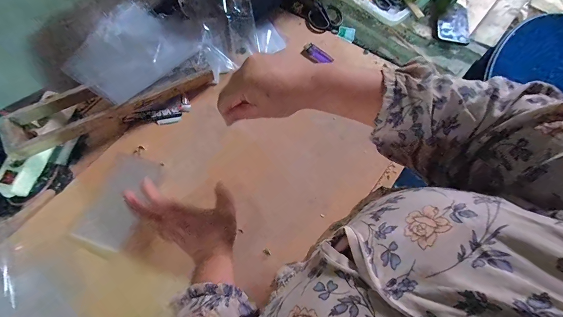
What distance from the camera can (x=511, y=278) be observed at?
16.0cm

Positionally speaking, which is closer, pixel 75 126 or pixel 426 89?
pixel 426 89

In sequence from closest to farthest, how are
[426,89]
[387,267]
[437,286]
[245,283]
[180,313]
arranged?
[437,286] → [387,267] → [426,89] → [180,313] → [245,283]

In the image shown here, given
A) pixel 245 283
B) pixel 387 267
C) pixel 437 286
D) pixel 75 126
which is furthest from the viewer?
pixel 75 126

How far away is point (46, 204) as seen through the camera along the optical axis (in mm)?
558

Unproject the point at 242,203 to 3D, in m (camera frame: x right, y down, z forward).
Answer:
(-0.078, 0.089, 0.537)

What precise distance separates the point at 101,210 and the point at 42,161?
0.185 metres

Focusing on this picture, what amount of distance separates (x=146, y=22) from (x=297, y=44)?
35.9cm

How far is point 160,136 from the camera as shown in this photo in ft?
1.993

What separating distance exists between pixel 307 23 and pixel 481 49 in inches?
17.00

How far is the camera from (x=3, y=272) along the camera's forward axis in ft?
1.620

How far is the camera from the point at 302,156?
56.1 centimetres

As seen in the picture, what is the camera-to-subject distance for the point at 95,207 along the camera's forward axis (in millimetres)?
550

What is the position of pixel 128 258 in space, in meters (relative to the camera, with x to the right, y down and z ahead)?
(-0.292, 0.192, 0.515)

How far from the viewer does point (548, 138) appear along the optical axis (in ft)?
0.708

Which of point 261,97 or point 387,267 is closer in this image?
point 387,267

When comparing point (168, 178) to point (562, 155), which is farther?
point (168, 178)

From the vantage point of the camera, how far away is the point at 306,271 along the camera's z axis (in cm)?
24.7

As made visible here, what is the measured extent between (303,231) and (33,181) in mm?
579

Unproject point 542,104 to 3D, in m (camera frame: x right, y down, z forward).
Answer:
(0.234, -0.048, 0.242)

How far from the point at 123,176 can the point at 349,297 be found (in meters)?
0.546

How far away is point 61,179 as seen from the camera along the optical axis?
58.1cm

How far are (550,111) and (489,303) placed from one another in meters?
0.177
